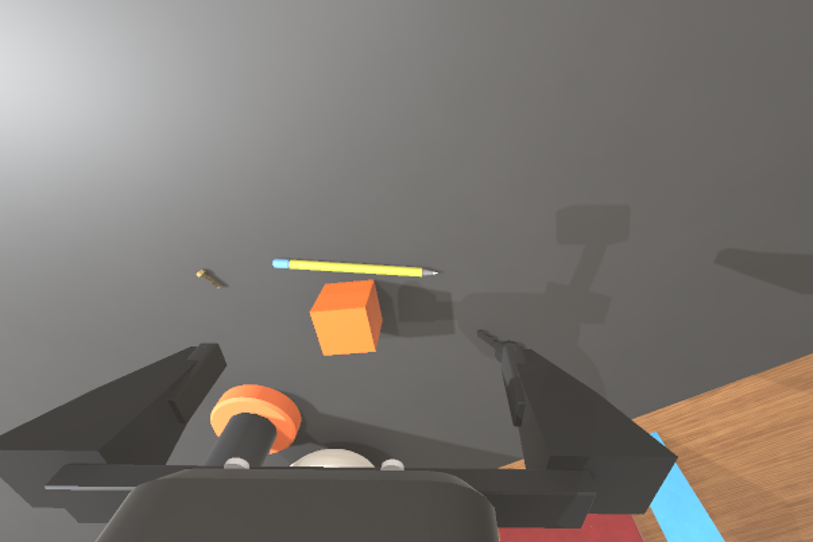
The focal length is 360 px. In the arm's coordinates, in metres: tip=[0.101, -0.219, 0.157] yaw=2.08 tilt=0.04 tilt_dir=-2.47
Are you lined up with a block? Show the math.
Block: at (347, 317)
Going straight down, the gripper lands at: (402, 207)
Error right in the picture ≈ -0.042 m
Error up in the picture ≈ -0.076 m
Picture right, in the arm's axes = (cos(yaw), sin(yaw)) = (cos(2.08), sin(2.08)) = (-0.487, 0.873)
Picture up, in the arm's axes = (-sin(yaw), cos(yaw)) = (-0.873, -0.487)
Move = error right × picture right + error up × picture up = -0.042 × (-0.487, 0.873) + (-0.076) × (-0.873, -0.487) = (0.087, 0.000) m
New position = tip + move = (0.101, -0.219) + (0.087, 0.000) = (0.188, -0.219) m
Distance to move = √(0.087² + 0.000²) = 0.087 m
Lined up (within 0.02 m)? 0.087 ≥ 0.02, so no
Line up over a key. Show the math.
Key: at (495, 344)
Going straight down, the gripper lands at: (402, 207)
Error right in the picture ≈ 0.085 m
Error up in the picture ≈ -0.135 m
Picture right, in the arm's axes = (cos(yaw), sin(yaw)) = (cos(2.08), sin(2.08)) = (-0.487, 0.873)
Picture up, in the arm's axes = (-sin(yaw), cos(yaw)) = (-0.873, -0.487)
Move = error right × picture right + error up × picture up = 0.085 × (-0.487, 0.873) + (-0.135) × (-0.873, -0.487) = (0.076, 0.140) m
New position = tip + move = (0.101, -0.219) + (0.076, 0.140) = (0.177, -0.079) m
Distance to move = √(0.076² + 0.140²) = 0.159 m
Lined up before moving (within 0.02 m)? 0.159 ≥ 0.02, so no
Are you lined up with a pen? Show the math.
Pen: at (351, 267)
Going straight down, the gripper lands at: (402, 207)
Error right in the picture ≈ -0.044 m
Error up in the picture ≈ -0.051 m
Picture right, in the arm's axes = (cos(yaw), sin(yaw)) = (cos(2.08), sin(2.08)) = (-0.487, 0.873)
Picture up, in the arm's axes = (-sin(yaw), cos(yaw)) = (-0.873, -0.487)
Move = error right × picture right + error up × picture up = -0.044 × (-0.487, 0.873) + (-0.051) × (-0.873, -0.487) = (0.066, -0.014) m
New position = tip + move = (0.101, -0.219) + (0.066, -0.014) = (0.167, -0.233) m
Distance to move = √(0.066² + (-0.014)²) = 0.067 m
Lined up (within 0.02 m)? 0.067 ≥ 0.02, so no
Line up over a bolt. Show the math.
Bolt: at (204, 275)
Going straight down, the gripper lands at: (402, 207)
Error right in the picture ≈ -0.174 m
Error up in the picture ≈ -0.062 m
Picture right, in the arm's axes = (cos(yaw), sin(yaw)) = (cos(2.08), sin(2.08)) = (-0.487, 0.873)
Picture up, in the arm's axes = (-sin(yaw), cos(yaw)) = (-0.873, -0.487)
Move = error right × picture right + error up × picture up = -0.174 × (-0.487, 0.873) + (-0.062) × (-0.873, -0.487) = (0.139, -0.122) m
New position = tip + move = (0.101, -0.219) + (0.139, -0.122) = (0.240, -0.341) m
Distance to move = √(0.139² + (-0.122)²) = 0.185 m
Lined up before moving (within 0.02 m)? 0.185 ≥ 0.02, so no
